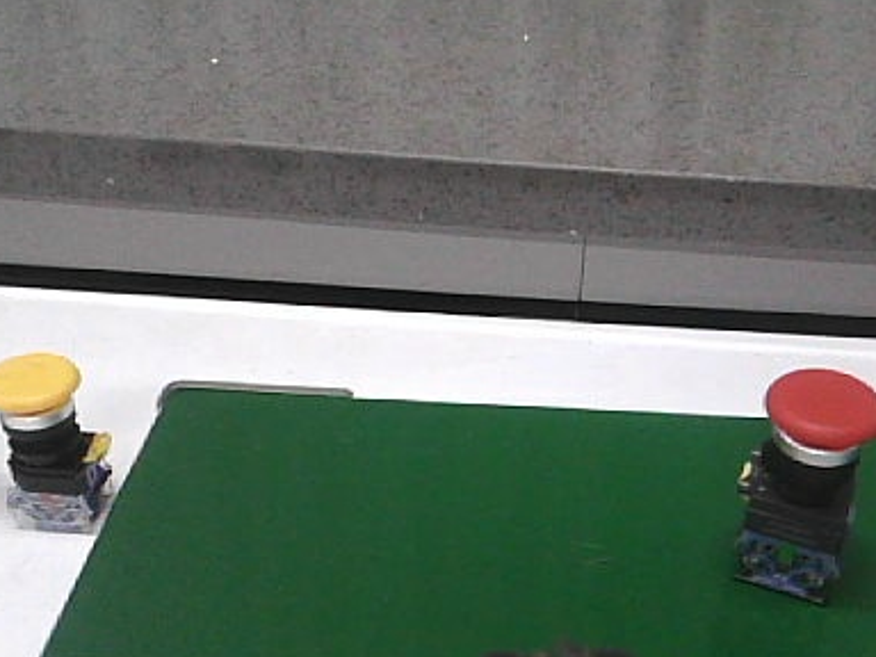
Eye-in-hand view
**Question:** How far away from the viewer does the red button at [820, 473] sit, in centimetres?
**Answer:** 36.4 cm

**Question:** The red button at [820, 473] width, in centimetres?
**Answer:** 3.8 cm

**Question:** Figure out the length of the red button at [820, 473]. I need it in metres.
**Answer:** 0.078 m

